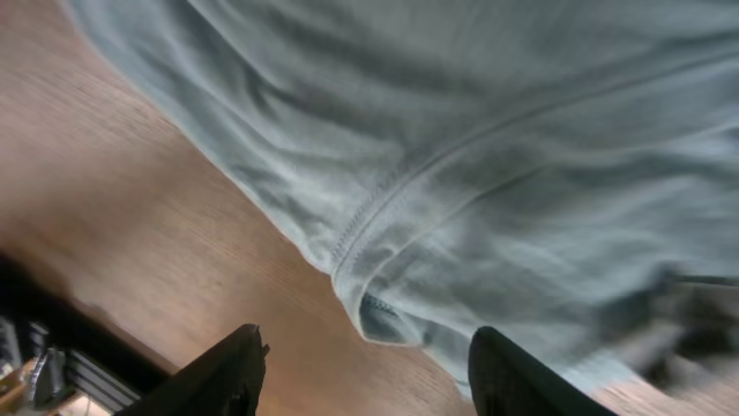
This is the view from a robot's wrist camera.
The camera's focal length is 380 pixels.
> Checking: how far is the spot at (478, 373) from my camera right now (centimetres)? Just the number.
8.8
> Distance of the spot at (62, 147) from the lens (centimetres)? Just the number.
21.3
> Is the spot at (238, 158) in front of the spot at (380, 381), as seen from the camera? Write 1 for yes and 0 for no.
1
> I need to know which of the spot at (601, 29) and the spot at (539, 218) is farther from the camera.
spot at (539, 218)
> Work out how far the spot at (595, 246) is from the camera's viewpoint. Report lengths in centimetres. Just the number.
12.5
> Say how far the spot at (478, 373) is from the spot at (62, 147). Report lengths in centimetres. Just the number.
24.8
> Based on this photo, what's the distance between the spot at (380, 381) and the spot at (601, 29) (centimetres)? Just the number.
17.7
